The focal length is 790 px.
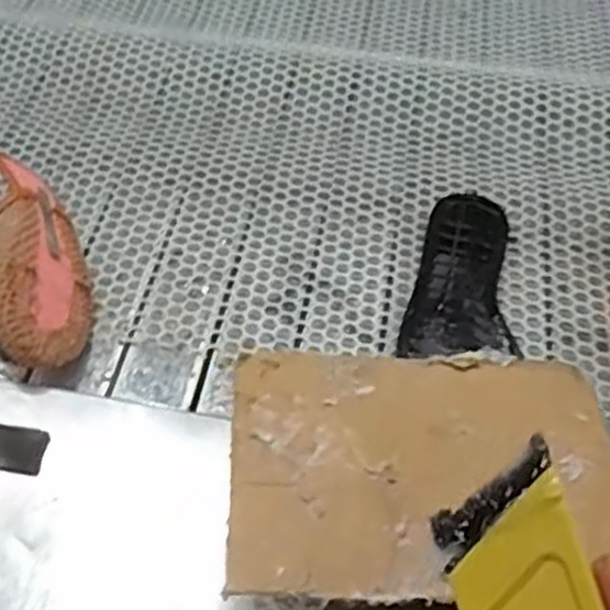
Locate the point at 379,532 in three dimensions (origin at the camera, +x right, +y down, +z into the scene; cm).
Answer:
(3.9, 12.0, 40.9)

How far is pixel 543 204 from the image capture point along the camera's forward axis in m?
0.733

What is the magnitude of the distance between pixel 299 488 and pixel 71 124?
51.6 centimetres

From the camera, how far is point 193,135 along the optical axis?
78.0 cm

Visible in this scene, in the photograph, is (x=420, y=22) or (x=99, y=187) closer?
(x=99, y=187)

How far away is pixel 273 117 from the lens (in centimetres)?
80.3

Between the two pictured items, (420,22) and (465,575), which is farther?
(420,22)

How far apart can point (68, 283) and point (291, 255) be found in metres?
0.190

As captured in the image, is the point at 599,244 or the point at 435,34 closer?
the point at 599,244

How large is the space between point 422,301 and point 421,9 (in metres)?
0.433

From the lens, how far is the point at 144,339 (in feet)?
2.037

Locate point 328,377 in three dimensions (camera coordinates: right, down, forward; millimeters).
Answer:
(13, 44, 478)

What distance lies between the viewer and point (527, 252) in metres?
0.703

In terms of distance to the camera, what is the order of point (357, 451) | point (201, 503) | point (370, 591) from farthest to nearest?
1. point (201, 503)
2. point (357, 451)
3. point (370, 591)

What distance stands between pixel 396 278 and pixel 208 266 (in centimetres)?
15.8

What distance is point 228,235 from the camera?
696mm

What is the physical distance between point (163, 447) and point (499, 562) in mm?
301

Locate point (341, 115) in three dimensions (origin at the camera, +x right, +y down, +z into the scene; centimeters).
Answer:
(3.4, -18.3, 80.7)

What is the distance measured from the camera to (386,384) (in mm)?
477

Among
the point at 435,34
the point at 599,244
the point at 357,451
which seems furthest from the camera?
the point at 435,34

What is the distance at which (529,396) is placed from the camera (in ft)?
1.557

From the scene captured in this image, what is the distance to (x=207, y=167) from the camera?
0.749 m

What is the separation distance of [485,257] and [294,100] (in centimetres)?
27.3
